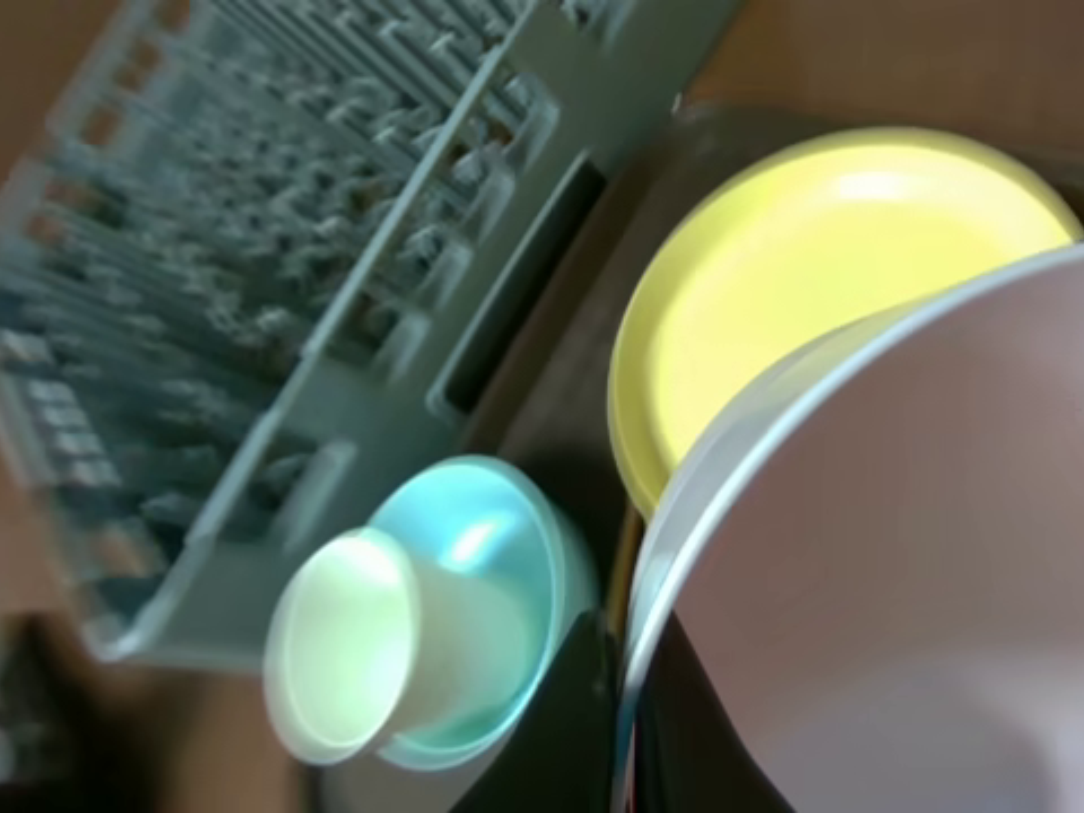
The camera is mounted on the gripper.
**Question:** For my lab report, what is the width of the cup seen at column 400, row 647?
**Answer:** I'd say 9.5 cm.

**Question:** How much distance lies between the yellow plate seen at column 881, row 213 and the cup seen at column 400, row 647, point to point?
**Answer:** It comes to 25.0 cm.

**Question:** what is distance of the yellow plate seen at column 881, row 213 to the camera
**Answer:** 30.1 cm.

